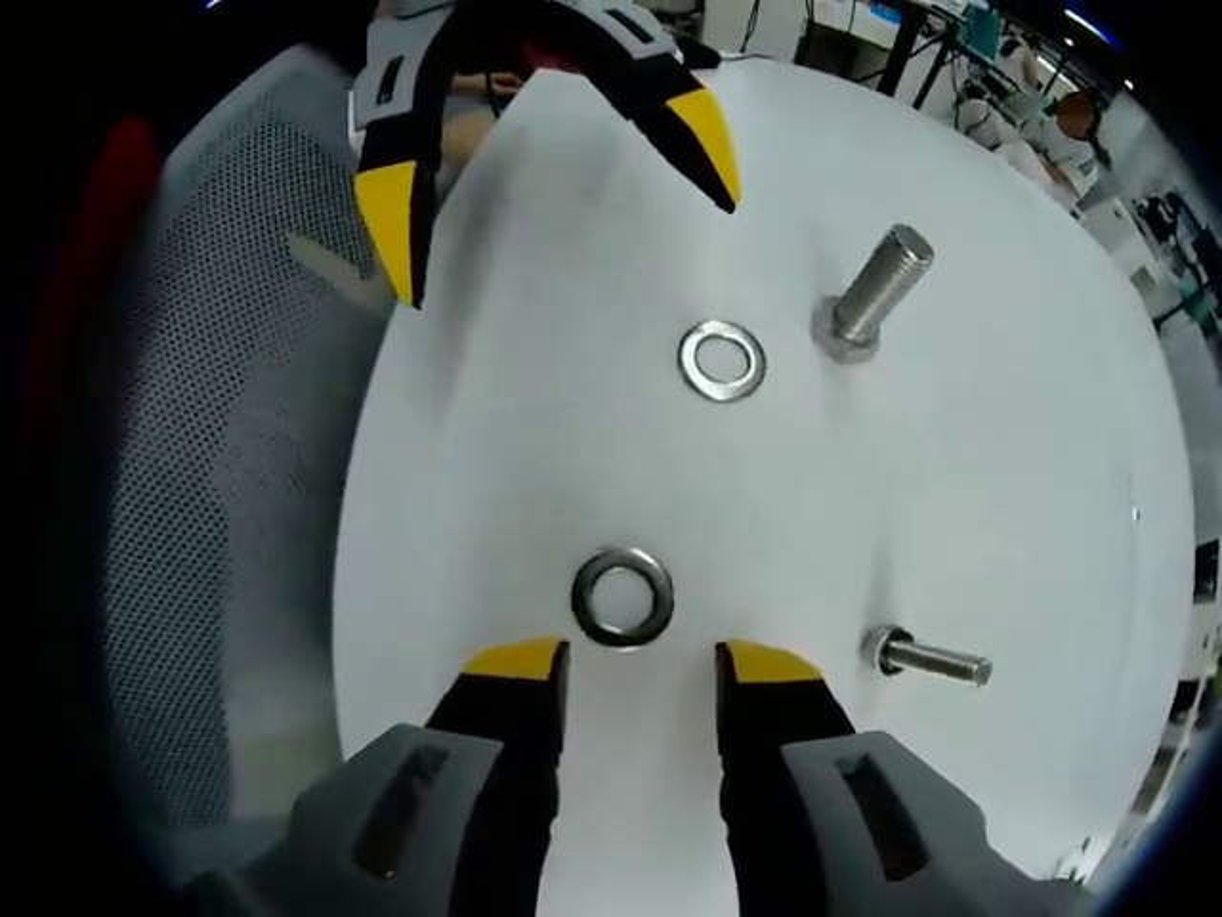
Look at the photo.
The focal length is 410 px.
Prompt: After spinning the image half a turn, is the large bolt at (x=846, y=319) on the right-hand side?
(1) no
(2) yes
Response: (1)

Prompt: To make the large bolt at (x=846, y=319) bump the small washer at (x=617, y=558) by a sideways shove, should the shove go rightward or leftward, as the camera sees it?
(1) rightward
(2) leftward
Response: (2)

